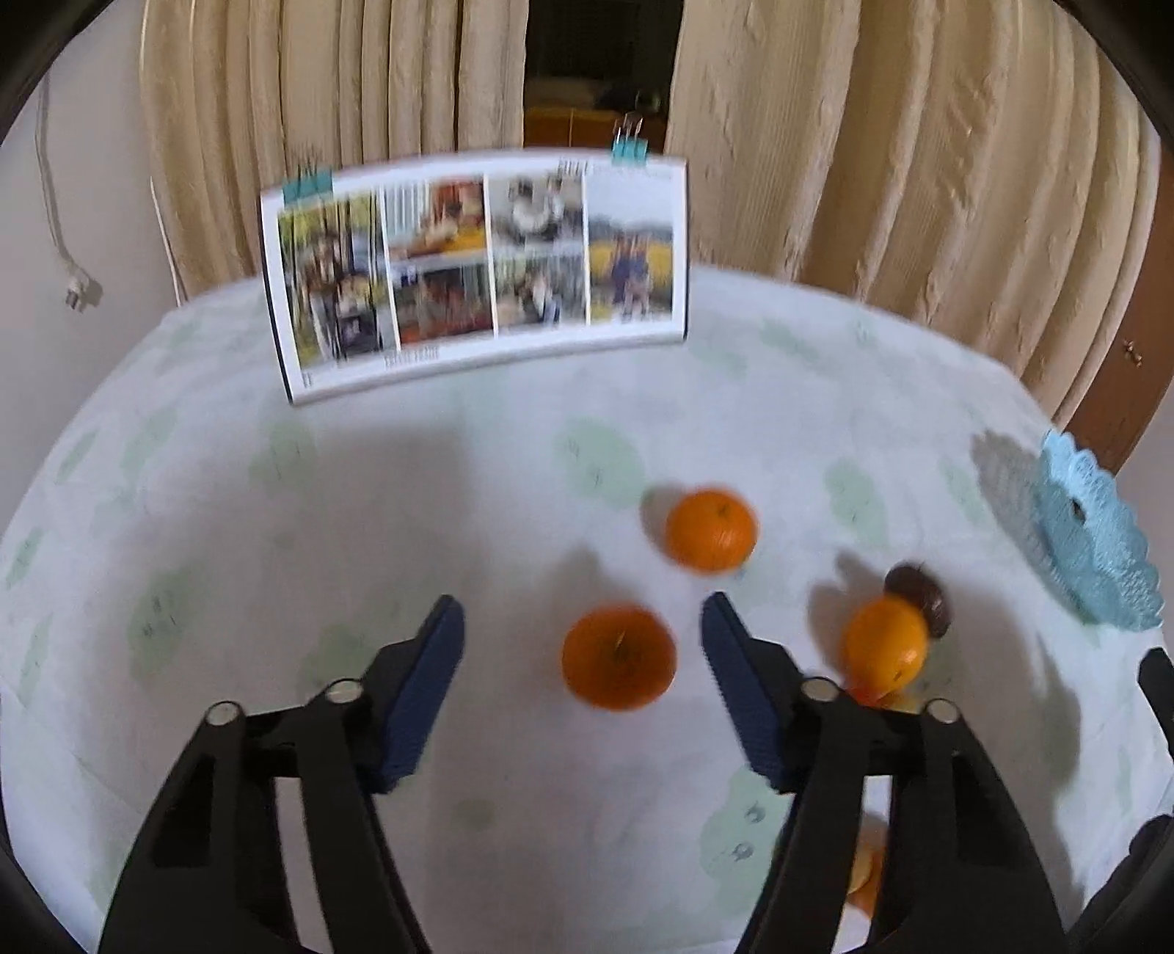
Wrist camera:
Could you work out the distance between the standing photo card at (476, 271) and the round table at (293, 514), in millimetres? Around 182 mm
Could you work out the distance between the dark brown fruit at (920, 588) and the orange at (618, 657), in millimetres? Around 141 mm
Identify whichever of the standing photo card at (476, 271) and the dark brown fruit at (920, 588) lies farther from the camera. The standing photo card
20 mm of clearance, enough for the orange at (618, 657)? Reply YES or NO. NO
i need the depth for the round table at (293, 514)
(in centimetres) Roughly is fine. Around 20 cm
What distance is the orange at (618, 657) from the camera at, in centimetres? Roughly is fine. Around 14 cm
